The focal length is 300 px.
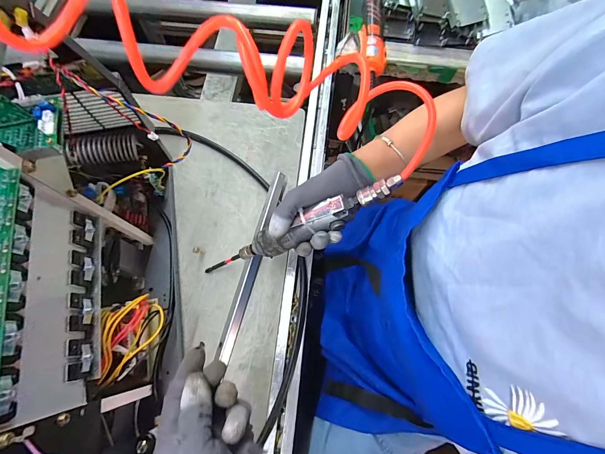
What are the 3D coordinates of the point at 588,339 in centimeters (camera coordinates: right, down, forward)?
(14.9, 5.9, 15.8)

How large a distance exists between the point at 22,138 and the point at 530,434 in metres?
0.47

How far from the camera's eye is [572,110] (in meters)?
0.18

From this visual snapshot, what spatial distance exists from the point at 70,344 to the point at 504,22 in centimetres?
83.9

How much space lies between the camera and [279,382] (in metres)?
0.43

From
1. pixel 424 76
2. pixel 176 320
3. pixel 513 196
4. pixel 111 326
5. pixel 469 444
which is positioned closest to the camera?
pixel 513 196

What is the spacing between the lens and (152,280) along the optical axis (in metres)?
0.47

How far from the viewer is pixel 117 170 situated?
1.638ft

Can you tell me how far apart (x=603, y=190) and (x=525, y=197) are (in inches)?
1.66

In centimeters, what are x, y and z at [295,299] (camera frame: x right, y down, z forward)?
(-1.0, 11.6, 47.9)

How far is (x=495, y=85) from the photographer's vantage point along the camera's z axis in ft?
0.91

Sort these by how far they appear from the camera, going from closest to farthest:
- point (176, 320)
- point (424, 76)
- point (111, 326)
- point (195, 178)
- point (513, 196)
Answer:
point (513, 196) → point (111, 326) → point (176, 320) → point (195, 178) → point (424, 76)

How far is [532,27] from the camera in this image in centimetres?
26.1

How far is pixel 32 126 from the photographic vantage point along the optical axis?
0.29m

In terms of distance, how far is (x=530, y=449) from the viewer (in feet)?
0.60

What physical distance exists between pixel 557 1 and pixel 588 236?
64.1 centimetres

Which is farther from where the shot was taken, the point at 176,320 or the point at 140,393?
the point at 176,320

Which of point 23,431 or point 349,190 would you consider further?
point 349,190

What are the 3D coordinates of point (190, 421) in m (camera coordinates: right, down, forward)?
(-0.086, 0.150, 0.232)

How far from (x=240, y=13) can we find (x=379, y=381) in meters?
0.82

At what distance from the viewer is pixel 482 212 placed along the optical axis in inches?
8.94

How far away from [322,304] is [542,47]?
463mm

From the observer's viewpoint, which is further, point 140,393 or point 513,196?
point 140,393
